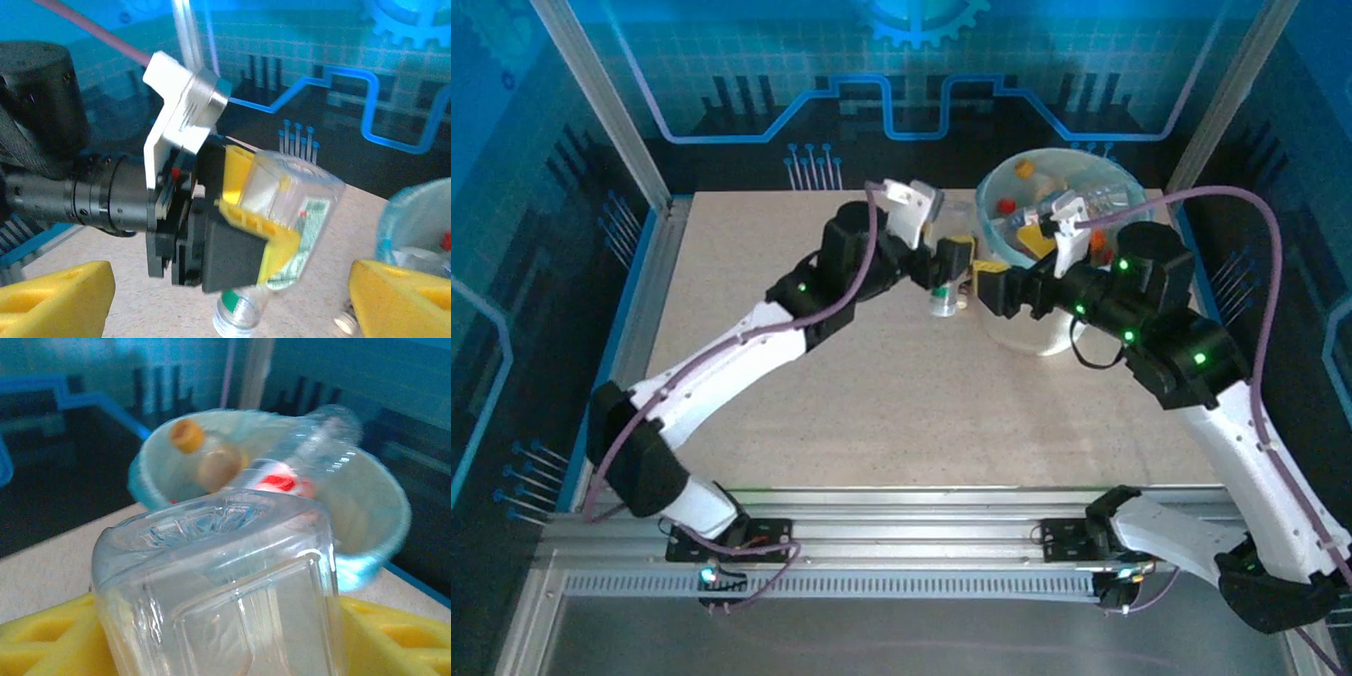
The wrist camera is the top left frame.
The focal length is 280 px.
Prompt: For a straight-on approach to the green cap at pixel (236, 312), what lateral and vertical repositioning does the gripper need first?
Response: 0.006 m to the right / 0.118 m down

Prompt: Describe the move, relative to the hand, that would put the fingertips at the small pale cap at pixel (346, 322).
Response: 0.190 m to the right / 0.339 m down / 0.218 m forward

Prompt: How far in front of the end effector tip, along its axis, is the green cap at pixel (236, 312)?
Response: Approximately 0.073 m

